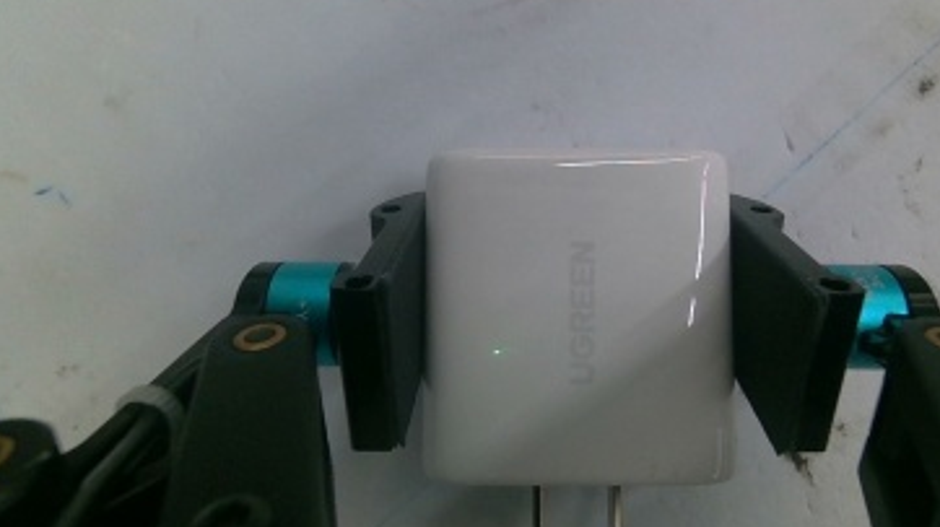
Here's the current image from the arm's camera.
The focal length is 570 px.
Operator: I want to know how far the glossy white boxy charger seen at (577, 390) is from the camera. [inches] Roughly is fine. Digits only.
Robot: 3
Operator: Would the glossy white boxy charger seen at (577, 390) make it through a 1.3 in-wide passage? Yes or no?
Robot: No
